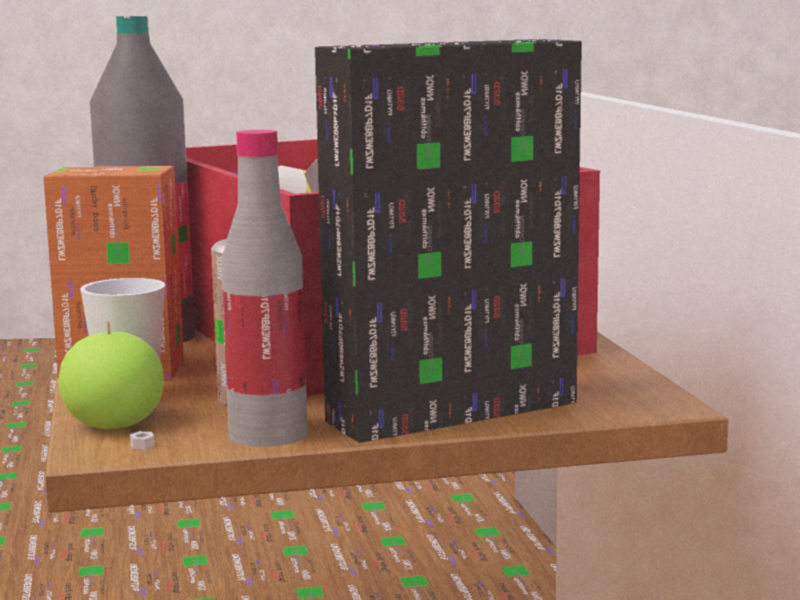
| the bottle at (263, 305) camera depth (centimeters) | 98.2 |
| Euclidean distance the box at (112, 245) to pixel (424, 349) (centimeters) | 30.9 |
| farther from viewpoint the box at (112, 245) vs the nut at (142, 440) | box |
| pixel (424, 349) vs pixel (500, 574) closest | pixel (424, 349) |
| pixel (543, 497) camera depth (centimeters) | 250.5 |
